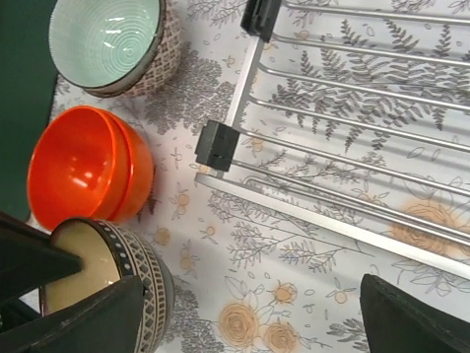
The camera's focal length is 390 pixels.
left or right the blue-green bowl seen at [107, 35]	Left
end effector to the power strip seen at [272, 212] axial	Power strip not visible
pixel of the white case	Not in the image
